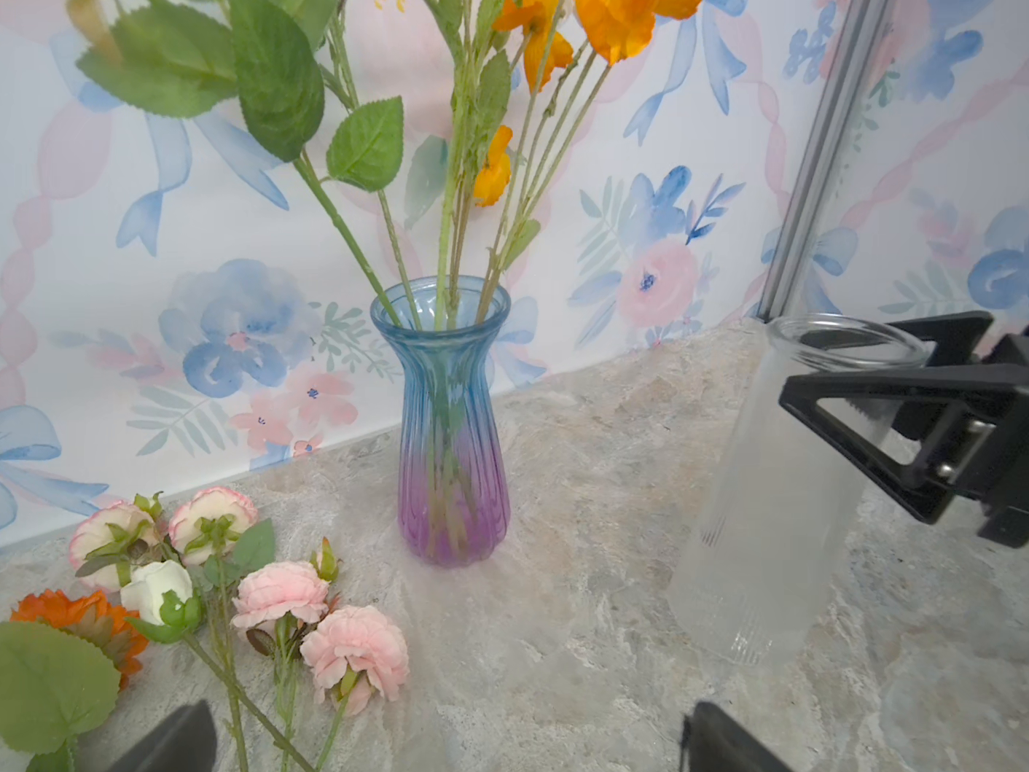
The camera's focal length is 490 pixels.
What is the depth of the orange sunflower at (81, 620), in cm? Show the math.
Real span ≈ 8.0 cm
Opposite edges: (40, 594), (136, 655)
Span in the image = √((136 − 40)² + (655 − 594)²) = 114 px
Distance = focal length × real span ÷ span in the image = 490 × 8.0 ÷ 114 = 34.4 cm
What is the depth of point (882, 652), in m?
0.362
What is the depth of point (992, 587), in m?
0.395
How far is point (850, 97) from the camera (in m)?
0.639
